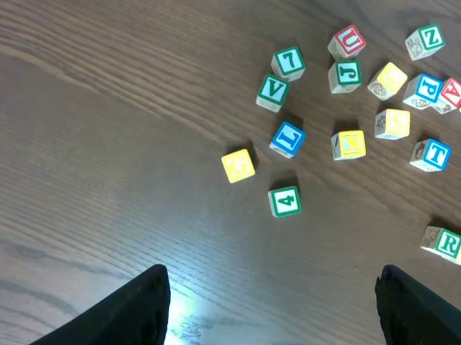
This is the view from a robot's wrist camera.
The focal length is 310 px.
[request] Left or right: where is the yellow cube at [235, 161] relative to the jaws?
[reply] In this image, the yellow cube at [235, 161] sits on the gripper's left.
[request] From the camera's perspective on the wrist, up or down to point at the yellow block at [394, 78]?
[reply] Aiming the end effector at the yellow block at [394, 78] requires, in the camera image, a move up.
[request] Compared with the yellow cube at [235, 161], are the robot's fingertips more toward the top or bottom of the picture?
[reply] The robot's fingertips are closer to the bottom edge than the yellow cube at [235, 161].
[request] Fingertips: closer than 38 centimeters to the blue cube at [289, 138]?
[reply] Yes
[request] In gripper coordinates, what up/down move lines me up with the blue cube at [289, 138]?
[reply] The up/down move of the end effector in its own frame that lines it up with the blue cube at [289, 138] is 4.9 centimeters down.
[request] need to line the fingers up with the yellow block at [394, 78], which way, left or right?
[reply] Measured against the claw, the yellow block at [394, 78] lies right.
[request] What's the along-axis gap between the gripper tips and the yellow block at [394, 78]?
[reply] Projected onto the approach axis, the distance from the fingertips to the yellow block at [394, 78] comes to 31.7 centimeters.
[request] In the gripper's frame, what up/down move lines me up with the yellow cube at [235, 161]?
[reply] In gripper coordinates, the vertical correction needed to align with the yellow cube at [235, 161] is 6.9 centimeters down.
